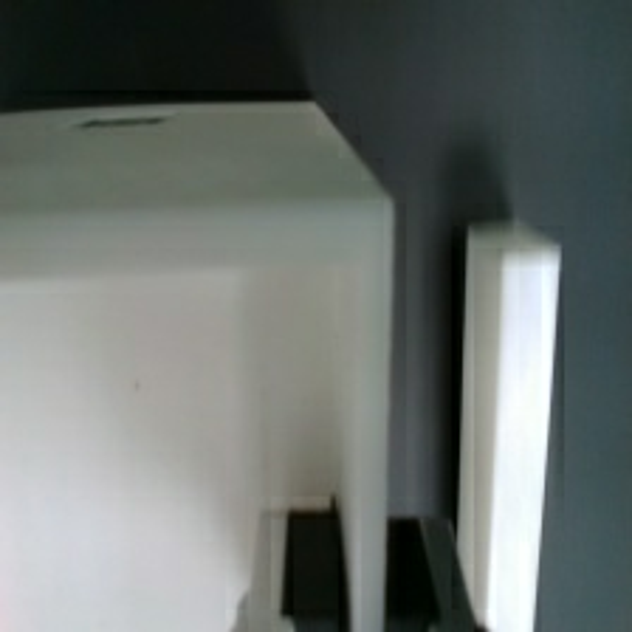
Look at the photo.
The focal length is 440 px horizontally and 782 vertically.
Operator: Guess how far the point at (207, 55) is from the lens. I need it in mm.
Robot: 161
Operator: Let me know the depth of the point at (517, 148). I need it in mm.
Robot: 177
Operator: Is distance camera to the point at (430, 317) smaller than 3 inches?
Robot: no
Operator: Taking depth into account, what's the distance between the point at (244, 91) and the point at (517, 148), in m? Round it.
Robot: 0.11
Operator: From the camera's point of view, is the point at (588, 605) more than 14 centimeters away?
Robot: yes
